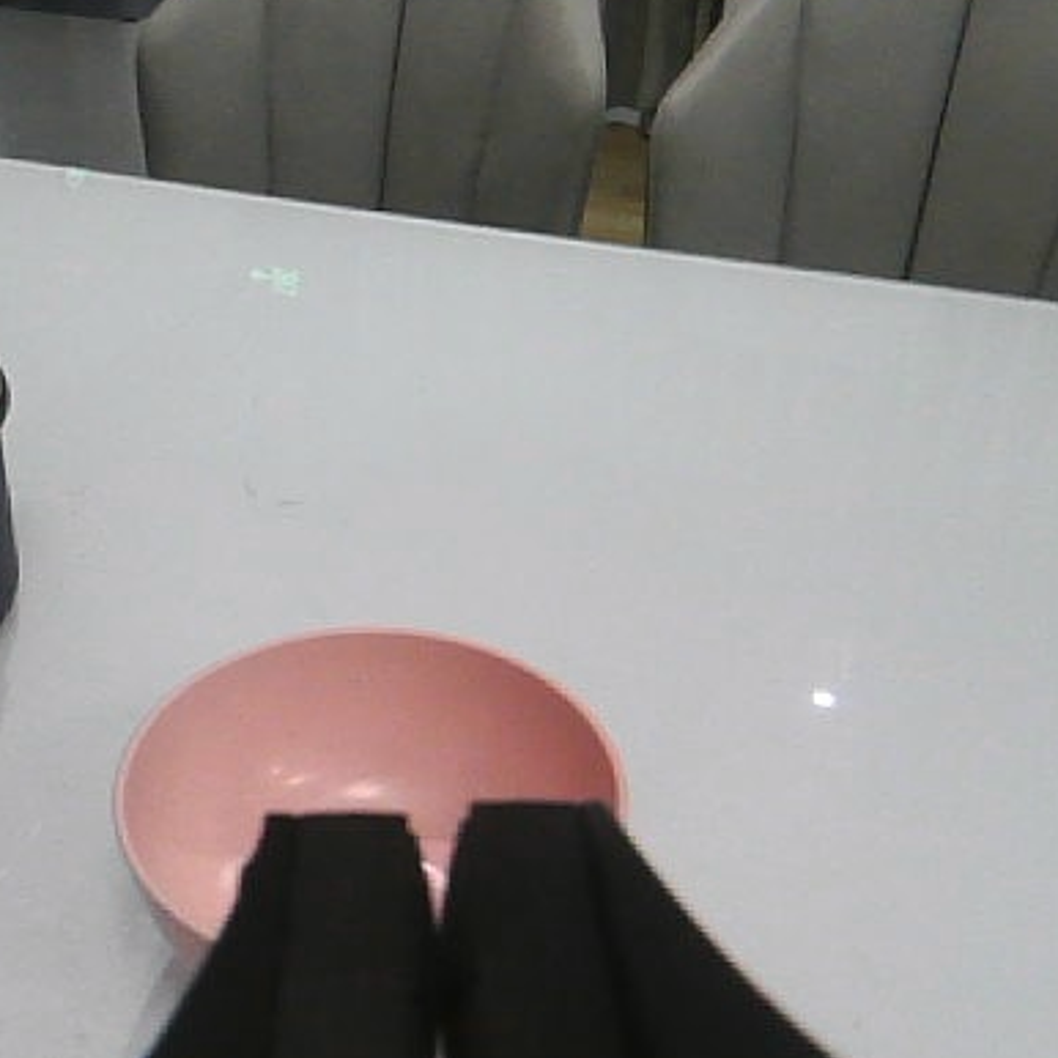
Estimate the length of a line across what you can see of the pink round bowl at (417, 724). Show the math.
Real size ≈ 13.5 cm
Edges: (119, 821), (593, 718)
Size in the image = √((593 − 119)² + (821 − 718)²) = 485 px
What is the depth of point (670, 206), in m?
1.212
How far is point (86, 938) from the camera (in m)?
0.384
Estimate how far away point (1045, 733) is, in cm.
47.7
